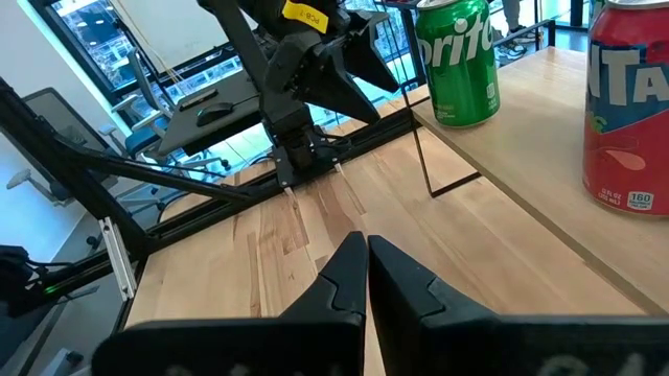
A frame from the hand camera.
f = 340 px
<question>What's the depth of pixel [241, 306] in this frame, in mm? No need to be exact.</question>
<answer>roughly 469 mm</answer>
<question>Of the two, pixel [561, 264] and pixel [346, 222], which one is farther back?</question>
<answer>pixel [346, 222]</answer>
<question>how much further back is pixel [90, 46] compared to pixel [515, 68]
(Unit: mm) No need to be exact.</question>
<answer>roughly 2539 mm</answer>
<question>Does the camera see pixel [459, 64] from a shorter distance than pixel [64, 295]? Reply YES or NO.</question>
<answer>YES</answer>
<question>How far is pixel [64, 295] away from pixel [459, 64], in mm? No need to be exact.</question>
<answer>roughly 816 mm</answer>
